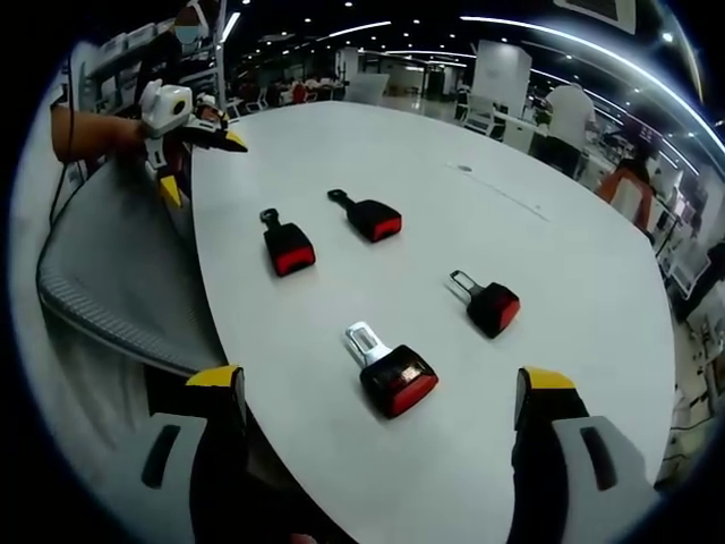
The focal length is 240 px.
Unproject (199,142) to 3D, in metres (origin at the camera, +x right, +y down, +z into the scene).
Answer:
(-0.266, -0.203, 0.265)

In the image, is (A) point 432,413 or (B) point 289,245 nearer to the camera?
(A) point 432,413

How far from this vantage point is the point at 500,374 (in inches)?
8.17

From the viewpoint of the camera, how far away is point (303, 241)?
0.285 m

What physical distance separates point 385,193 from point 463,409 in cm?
40.3

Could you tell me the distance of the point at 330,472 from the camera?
0.138 metres

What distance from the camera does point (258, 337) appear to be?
0.732 feet

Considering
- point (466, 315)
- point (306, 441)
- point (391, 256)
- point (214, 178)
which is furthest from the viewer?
point (214, 178)

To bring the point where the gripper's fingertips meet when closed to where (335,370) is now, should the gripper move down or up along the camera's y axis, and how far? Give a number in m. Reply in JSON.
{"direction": "down", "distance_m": 0.028}

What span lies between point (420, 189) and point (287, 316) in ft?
1.290

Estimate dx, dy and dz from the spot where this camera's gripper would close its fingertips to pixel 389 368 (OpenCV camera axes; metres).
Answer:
(0.011, 0.017, 0.060)

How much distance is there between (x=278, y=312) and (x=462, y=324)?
0.205 metres

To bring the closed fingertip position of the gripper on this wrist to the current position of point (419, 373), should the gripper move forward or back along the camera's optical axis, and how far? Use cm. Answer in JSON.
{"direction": "forward", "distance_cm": 5.6}

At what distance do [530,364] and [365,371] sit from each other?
0.622 feet

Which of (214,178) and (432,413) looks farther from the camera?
(214,178)

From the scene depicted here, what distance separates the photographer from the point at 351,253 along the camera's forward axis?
0.326m

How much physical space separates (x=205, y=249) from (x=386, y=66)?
21.683ft

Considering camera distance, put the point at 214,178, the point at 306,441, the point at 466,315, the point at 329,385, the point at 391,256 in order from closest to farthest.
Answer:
1. the point at 306,441
2. the point at 329,385
3. the point at 466,315
4. the point at 391,256
5. the point at 214,178

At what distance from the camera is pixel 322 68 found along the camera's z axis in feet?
12.401

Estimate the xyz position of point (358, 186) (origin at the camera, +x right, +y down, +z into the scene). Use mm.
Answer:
(-24, -176, 475)

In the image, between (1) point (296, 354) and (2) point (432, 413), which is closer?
(2) point (432, 413)

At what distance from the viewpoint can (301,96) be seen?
3602 mm

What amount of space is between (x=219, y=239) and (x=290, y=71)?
5618 mm

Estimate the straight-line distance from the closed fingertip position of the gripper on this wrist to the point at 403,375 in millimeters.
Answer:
63

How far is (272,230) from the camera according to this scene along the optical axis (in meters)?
0.306

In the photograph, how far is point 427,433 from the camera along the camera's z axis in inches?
6.58

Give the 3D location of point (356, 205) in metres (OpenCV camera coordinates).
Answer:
(-0.021, -0.102, 0.361)
